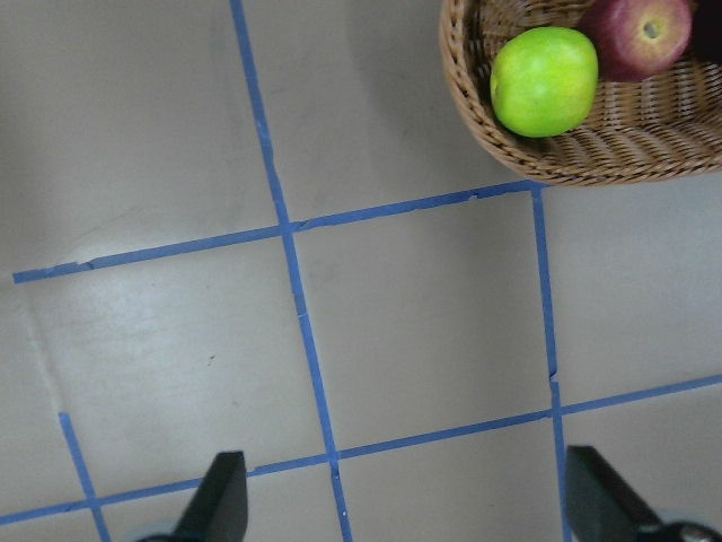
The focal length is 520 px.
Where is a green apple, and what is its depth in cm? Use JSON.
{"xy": [545, 70], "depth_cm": 38.7}
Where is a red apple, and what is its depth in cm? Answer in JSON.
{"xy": [640, 36], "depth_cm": 39.4}
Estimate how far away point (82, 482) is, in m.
0.523
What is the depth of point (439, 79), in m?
0.462
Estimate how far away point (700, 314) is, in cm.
53.5
